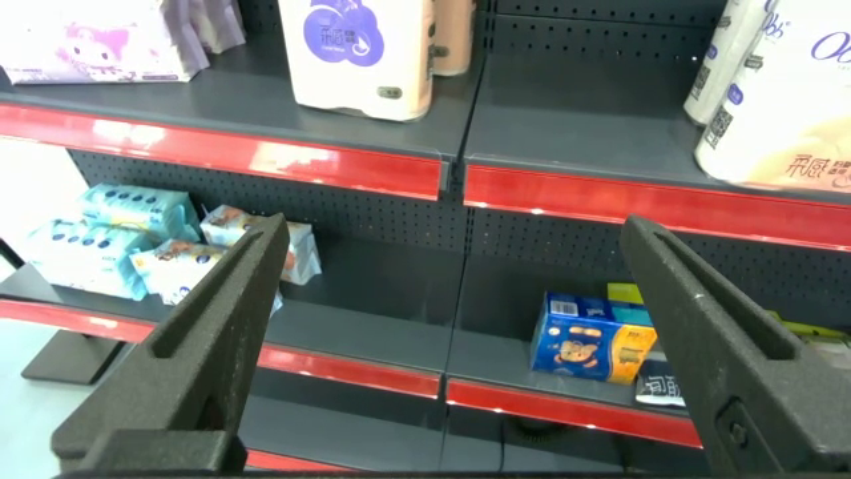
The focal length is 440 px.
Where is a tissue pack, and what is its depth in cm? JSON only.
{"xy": [595, 333], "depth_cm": 61.1}
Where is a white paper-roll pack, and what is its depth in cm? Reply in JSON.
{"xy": [775, 141], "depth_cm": 35.6}
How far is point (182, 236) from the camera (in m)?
0.815
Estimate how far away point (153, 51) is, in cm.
49.0
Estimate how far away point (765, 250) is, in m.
0.743
